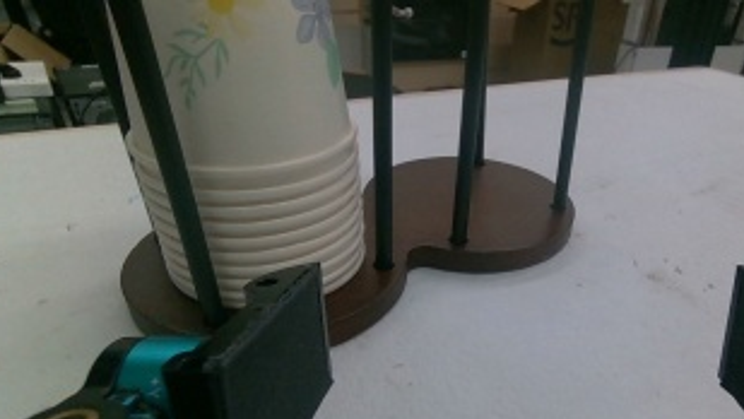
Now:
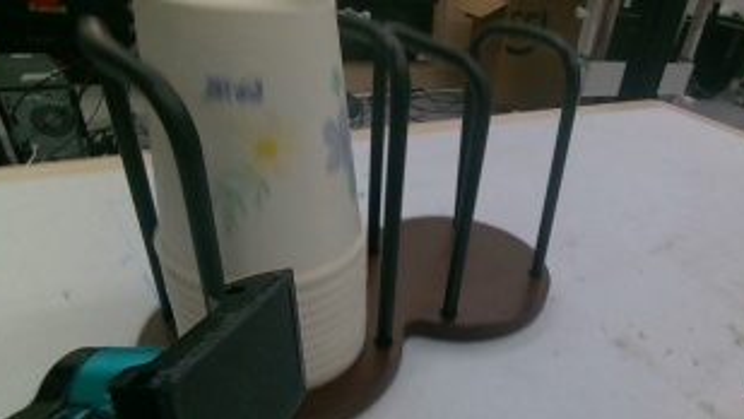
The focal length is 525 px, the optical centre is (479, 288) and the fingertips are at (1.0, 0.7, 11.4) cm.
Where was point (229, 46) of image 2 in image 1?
out of view
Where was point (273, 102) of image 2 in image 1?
out of view
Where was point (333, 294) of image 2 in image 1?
[317, 191]
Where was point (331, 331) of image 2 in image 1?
[315, 237]
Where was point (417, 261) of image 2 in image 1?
[428, 194]
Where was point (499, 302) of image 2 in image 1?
[516, 233]
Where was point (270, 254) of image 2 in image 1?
[239, 135]
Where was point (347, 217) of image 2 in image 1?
[329, 105]
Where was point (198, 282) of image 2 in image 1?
[157, 170]
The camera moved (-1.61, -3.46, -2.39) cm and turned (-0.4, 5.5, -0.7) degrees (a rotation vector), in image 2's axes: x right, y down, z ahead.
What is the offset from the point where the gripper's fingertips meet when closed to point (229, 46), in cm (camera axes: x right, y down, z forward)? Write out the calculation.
In image 1: out of view, so can't triangulate
Depth: about 13.2 cm
Right of the camera = (x - centre x) * depth / focal length = (229 - 479) * 13.2 / 525 = -6.3 cm
Down from the camera = (y - centre y) * depth / focal length = (46 - 288) * 13.2 / 525 = -6.1 cm
From the fingertips = (right, down, depth) - fingertips = (-6.3, -6.1, 13.2) - (1.0, 0.7, 11.4) = (-7.3, -6.8, 1.8) cm
Between the fingers? no
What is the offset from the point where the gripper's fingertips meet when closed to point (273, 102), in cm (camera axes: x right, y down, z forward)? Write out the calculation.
In image 1: out of view, so can't triangulate
Depth: about 14.3 cm
Right of the camera = (x - centre x) * depth / focal length = (273 - 479) * 14.3 / 525 = -5.6 cm
Down from the camera = (y - centre y) * depth / focal length = (102 - 288) * 14.3 / 525 = -5.1 cm
From the fingertips = (right, down, depth) - fingertips = (-5.6, -5.1, 14.3) - (1.0, 0.7, 11.4) = (-6.6, -5.8, 2.9) cm
Between the fingers? no
